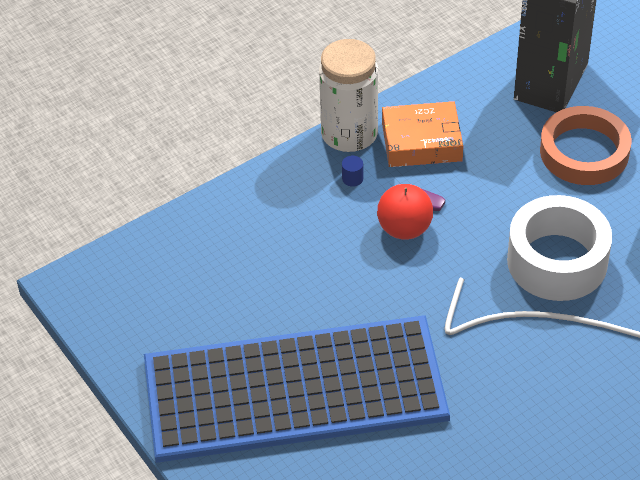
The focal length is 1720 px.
Q: Let me know the depth of the jar @ (348, 95).
A: Looks like 192 cm.
Q: What distance separates the box @ (422, 134) from the camera?
A: That's 198 cm.
Q: Does the spot at pixel (411, 411) or the spot at pixel (280, 69) sit farther from the camera?
A: The spot at pixel (280, 69) is the more distant one.
Q: I'd like the distance from the camera to the spot at pixel (128, 220).
A: Roughly 298 cm.
Q: Would the spot at pixel (606, 40) be farther from the viewpoint than the spot at pixel (213, 398)? Write 1 for yes and 0 for no.
A: 1
Q: is the spot at pixel (603, 173) closer than 400 cm to the camera
Write 1 for yes and 0 for no.
A: 1
